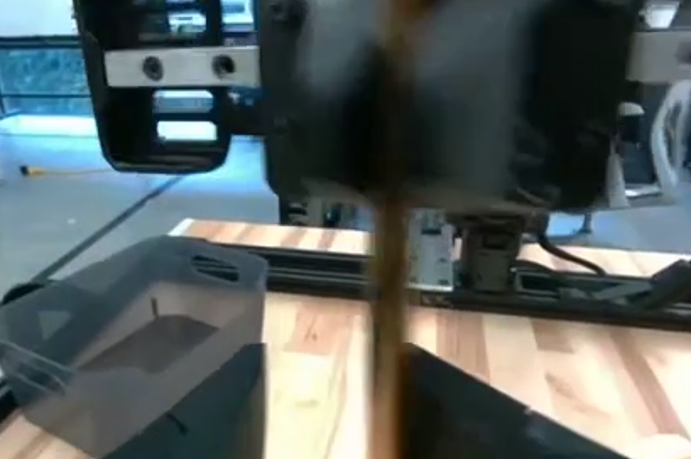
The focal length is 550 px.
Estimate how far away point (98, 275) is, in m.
0.488
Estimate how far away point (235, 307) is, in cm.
49.6
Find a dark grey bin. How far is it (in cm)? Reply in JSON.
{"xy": [110, 341], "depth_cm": 49.6}
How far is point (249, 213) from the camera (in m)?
3.128
